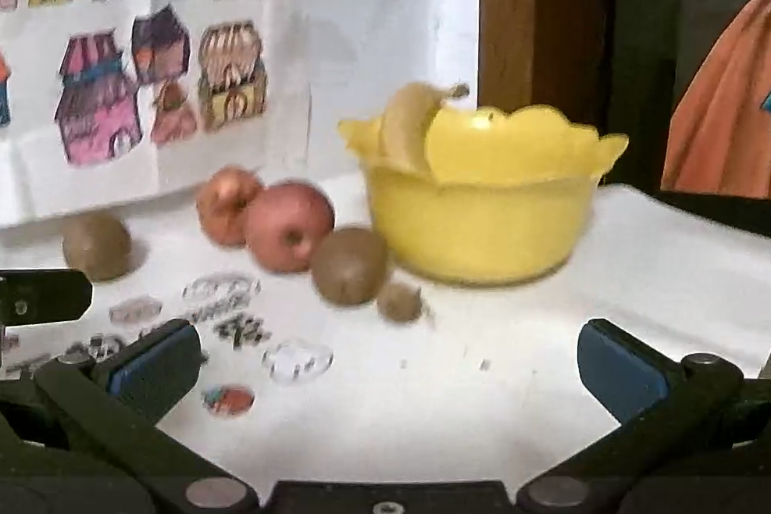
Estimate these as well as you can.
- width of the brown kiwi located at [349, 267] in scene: 2 in
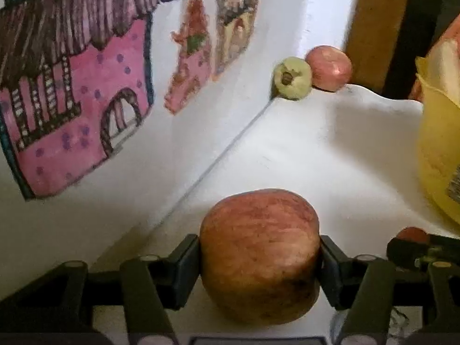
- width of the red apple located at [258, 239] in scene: 2 in
